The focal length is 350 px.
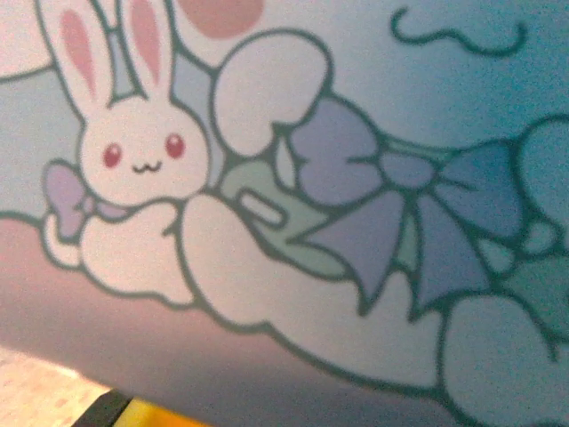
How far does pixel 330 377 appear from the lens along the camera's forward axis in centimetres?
3.5

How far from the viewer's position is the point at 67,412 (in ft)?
0.46

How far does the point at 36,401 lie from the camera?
0.14 metres

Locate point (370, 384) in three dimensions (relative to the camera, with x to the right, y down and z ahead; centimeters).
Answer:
(0.8, 1.7, 3.4)

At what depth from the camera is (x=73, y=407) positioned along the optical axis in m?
0.14

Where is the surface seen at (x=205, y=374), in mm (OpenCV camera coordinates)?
(-9, 17, 38)

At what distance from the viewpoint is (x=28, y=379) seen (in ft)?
0.47

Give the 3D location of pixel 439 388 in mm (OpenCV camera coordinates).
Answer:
(15, 17, 34)

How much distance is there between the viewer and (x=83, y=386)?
0.14 m

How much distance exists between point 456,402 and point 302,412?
15 millimetres

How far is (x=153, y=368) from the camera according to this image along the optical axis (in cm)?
3.9

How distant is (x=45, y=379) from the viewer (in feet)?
0.46

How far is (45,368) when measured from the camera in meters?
0.14
